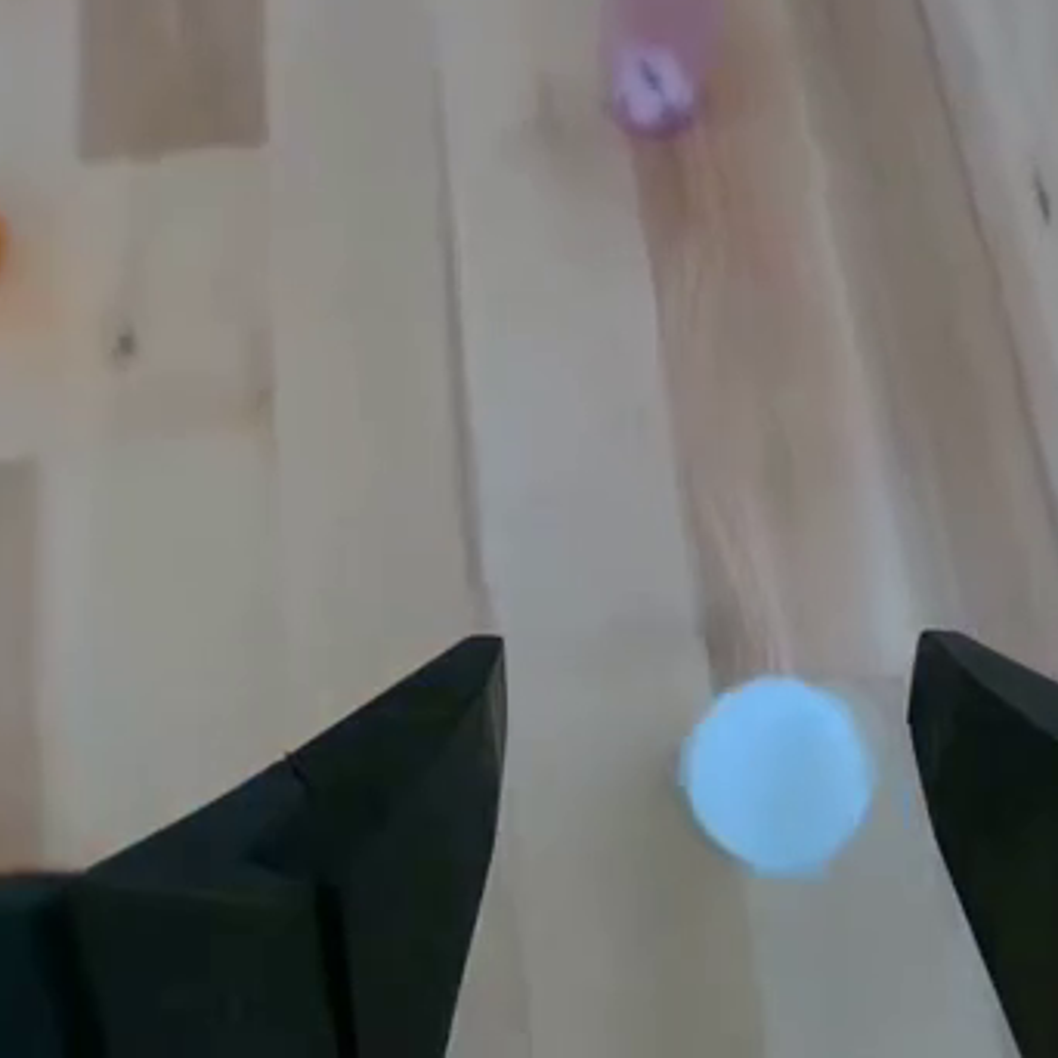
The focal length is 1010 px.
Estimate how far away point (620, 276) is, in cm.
23.2
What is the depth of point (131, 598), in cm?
21.3
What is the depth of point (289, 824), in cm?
6.5
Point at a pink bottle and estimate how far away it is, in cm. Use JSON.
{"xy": [685, 4], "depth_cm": 20.5}
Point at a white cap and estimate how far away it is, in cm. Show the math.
Pixel: (774, 753)
Endpoints: (703, 722), (857, 825)
Apparent span = sqrt((857 - 703)^2 + (825 - 722)^2) = 185 px
Physical span: about 2.5 cm
Distance from the camera = focal length * physical span / apparent span = 1010 * 2.5 / 185 = 13.6 cm
